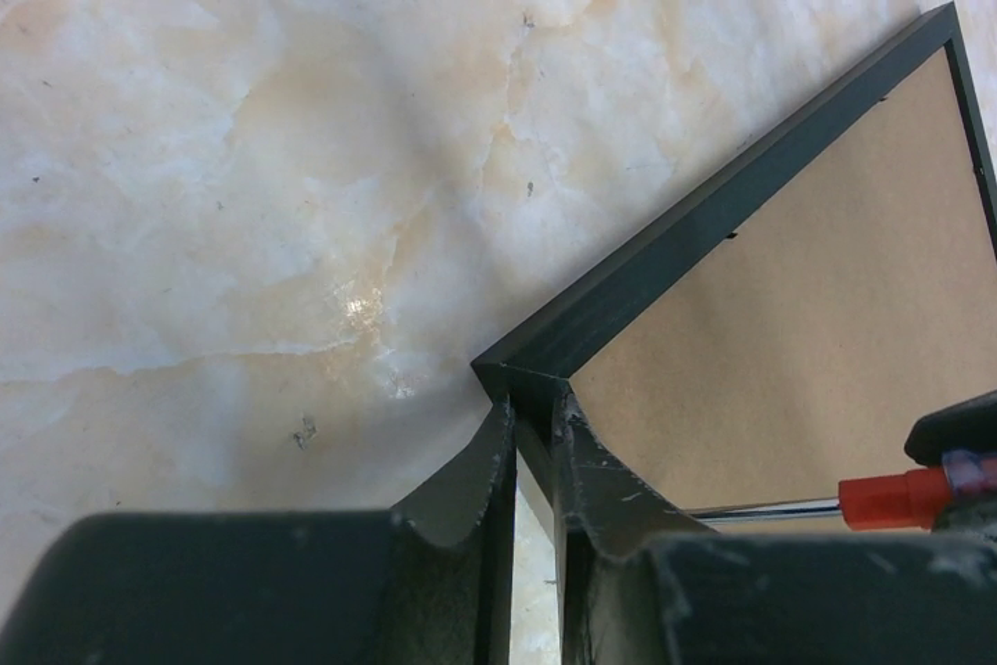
Where does the screwdriver at 882,502 sit laterally compared with the fingertips?
7.7cm to the right.
What's the depth of the screwdriver at 882,502 in this frame?
Somewhere near 13.2cm.
